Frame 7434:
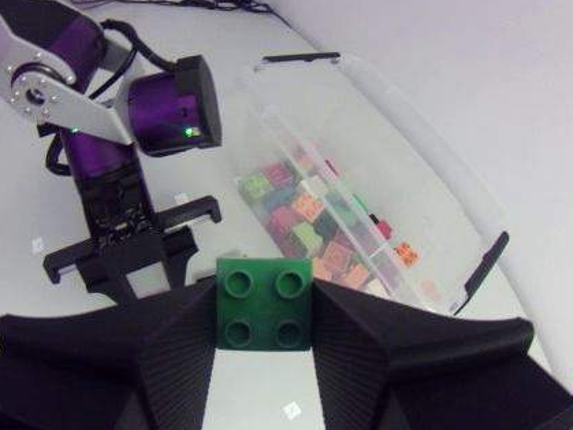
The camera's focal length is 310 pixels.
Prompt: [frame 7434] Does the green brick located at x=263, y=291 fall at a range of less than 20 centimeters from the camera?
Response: Yes.

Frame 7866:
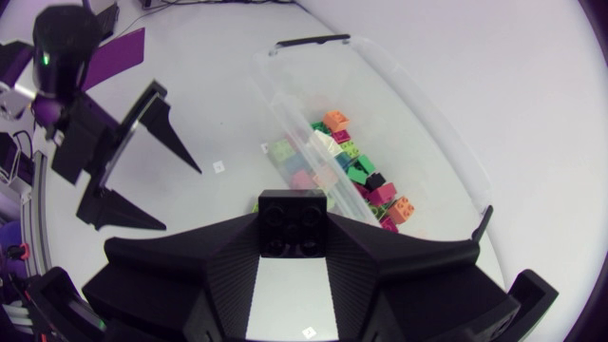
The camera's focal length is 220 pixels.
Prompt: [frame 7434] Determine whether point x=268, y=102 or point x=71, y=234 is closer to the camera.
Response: Point x=268, y=102 is the nearer one.

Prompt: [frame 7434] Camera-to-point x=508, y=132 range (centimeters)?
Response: 42.1 centimeters.

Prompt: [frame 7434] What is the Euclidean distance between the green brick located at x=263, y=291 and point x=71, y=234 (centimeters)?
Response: My estimate is 32.6 centimeters.

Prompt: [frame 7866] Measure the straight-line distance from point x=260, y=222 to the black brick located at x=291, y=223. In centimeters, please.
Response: About 1.4 centimeters.

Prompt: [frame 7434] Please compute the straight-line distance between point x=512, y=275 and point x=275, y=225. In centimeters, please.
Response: Estimated: 47.6 centimeters.

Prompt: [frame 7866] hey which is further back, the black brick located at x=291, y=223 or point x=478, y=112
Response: I think point x=478, y=112.

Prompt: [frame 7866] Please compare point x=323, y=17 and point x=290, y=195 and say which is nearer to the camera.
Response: It's point x=290, y=195.

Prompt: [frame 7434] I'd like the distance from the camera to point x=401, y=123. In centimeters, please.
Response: Its depth is about 33.9 centimeters.

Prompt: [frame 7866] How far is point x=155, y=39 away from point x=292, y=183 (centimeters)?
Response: It's about 58.7 centimeters.

